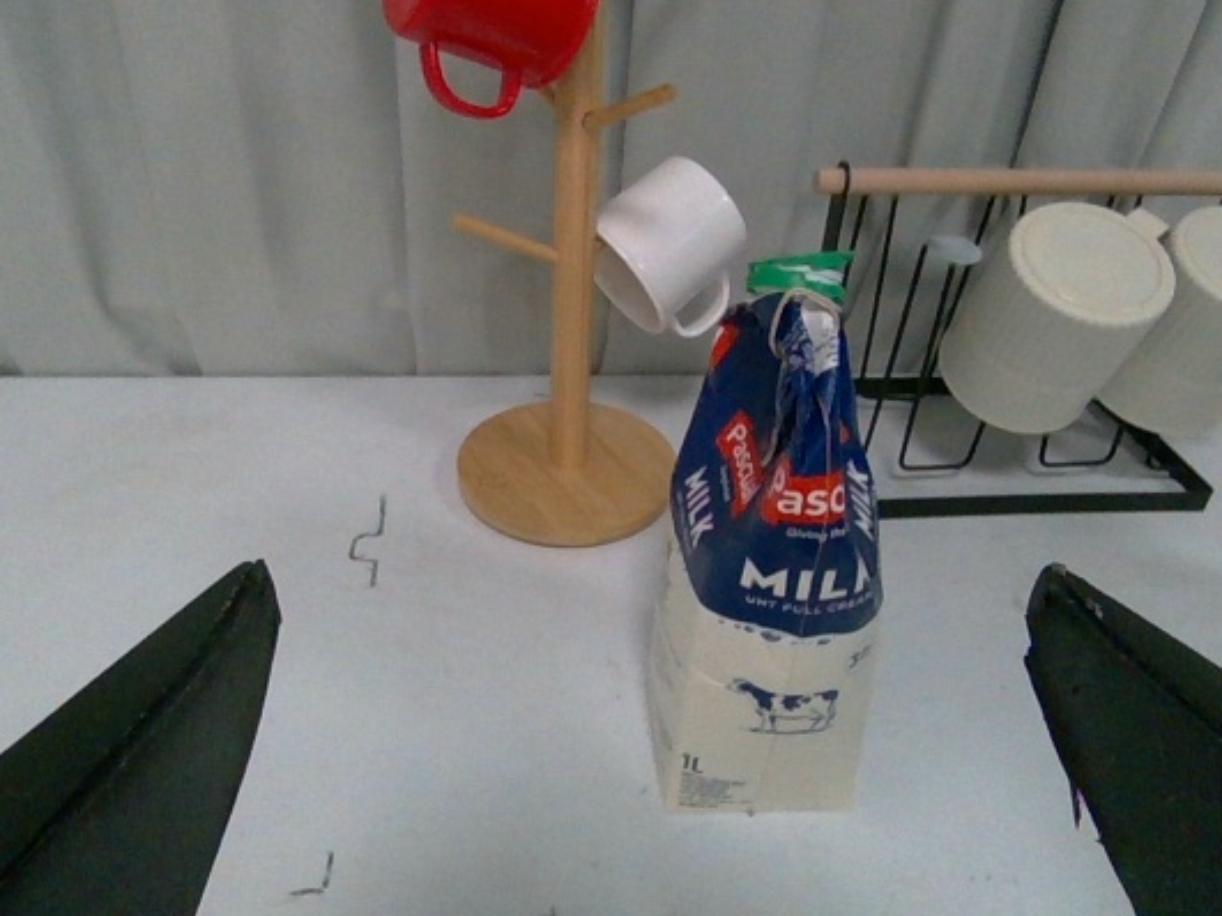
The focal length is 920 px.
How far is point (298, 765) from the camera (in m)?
0.366
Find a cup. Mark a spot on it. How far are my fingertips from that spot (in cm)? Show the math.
Where the fingertips would meet: at (633, 571), depth ≈ 10.2 cm
Cup: at (673, 231), depth ≈ 44.9 cm
Ahead = object depth − fingertip depth = 44.9 − 10.2 = 34.7 cm
Right of the fingertips ≈ 5.0 cm
Down from the fingertips ≈ -9.3 cm
Distance = √(ahead² + right² + down²) = √(34.7² + 5.0² + (-9.3)²) = 36.3 cm
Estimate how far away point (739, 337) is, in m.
0.306
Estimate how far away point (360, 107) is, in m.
0.496
